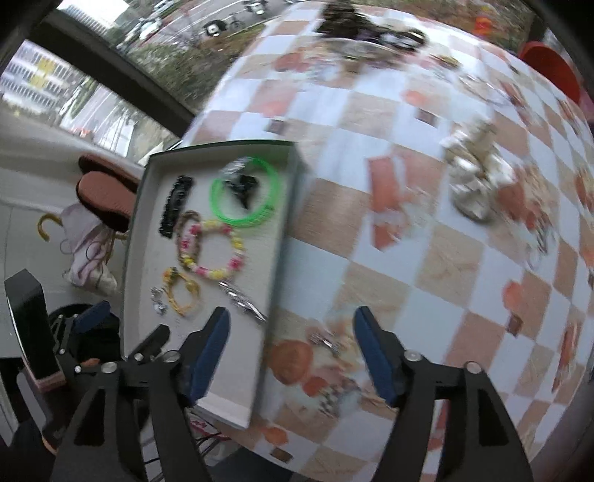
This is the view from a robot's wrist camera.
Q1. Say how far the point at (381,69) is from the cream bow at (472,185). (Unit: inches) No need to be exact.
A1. ~8 inches

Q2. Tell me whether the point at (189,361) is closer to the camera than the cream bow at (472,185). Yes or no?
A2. Yes

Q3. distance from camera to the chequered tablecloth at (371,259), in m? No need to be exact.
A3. ~0.20 metres

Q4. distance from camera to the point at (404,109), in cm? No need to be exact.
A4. ~20 centimetres

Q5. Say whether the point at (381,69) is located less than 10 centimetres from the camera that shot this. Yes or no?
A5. No

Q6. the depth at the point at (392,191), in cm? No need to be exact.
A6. ~20 centimetres

